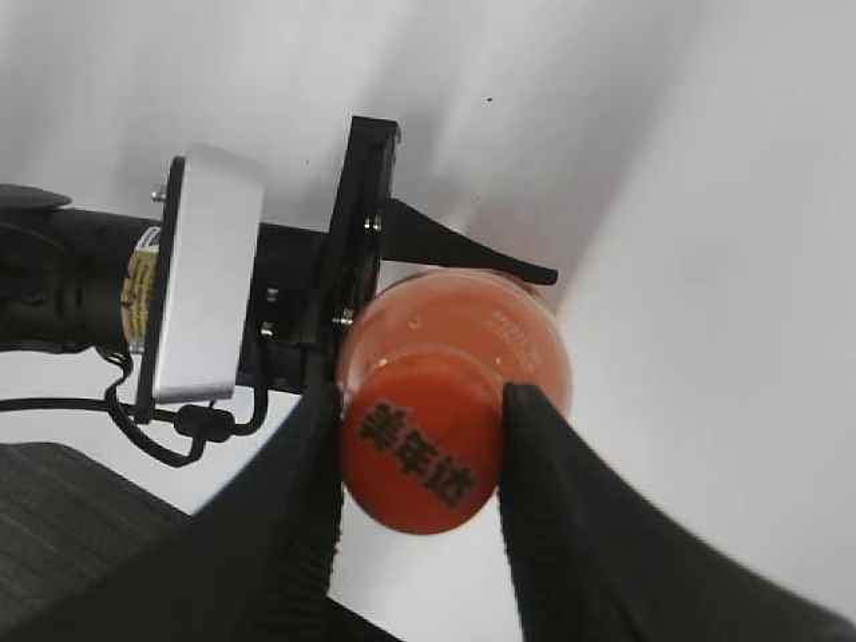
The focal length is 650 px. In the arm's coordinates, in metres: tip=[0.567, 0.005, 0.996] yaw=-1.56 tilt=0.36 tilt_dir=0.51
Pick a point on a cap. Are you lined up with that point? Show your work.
Cap: at (421, 456)
Spot straight below the gripper: (425, 433)
Offset right in the picture ≈ 0.002 m
Offset up in the picture ≈ 0.000 m
Picture right, in the arm's axes = (cos(yaw), sin(yaw)) = (cos(-1.56), sin(-1.56)) = (0.011, -1.000)
Picture up, in the arm's axes = (-sin(yaw), cos(yaw)) = (1.000, 0.011)
Move = offset right · picture right + offset up · picture up = 0.002 · (0.011, -1.000) + 0.000 · (1.000, 0.011) = (0.000, -0.002) m
Target = tip + move = (0.567, 0.005) + (0.000, -0.002) = (0.567, 0.003) m
Distance to move = √(0.000² + (-0.002)²) = 0.002 m
Lined up (within 0.02 m)? 0.002 < 0.02, so yes
